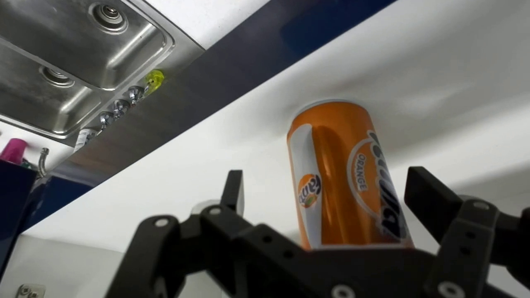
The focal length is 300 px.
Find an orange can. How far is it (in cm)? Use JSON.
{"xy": [348, 208], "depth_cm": 14.7}
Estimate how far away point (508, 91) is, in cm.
19.2
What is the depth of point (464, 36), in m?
0.15
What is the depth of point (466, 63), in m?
0.17
